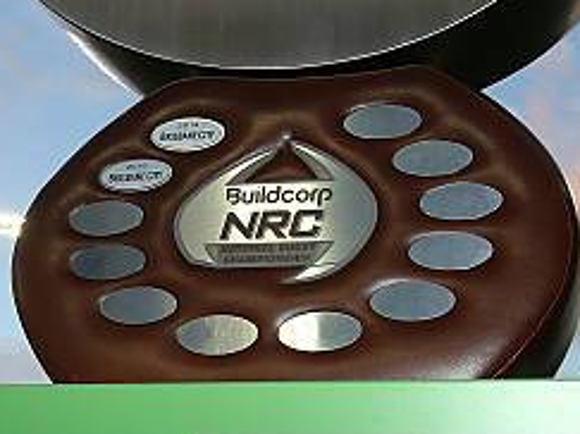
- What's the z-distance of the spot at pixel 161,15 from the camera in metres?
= 1.50
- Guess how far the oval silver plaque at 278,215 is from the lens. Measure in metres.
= 1.36
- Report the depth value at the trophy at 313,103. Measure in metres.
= 1.44
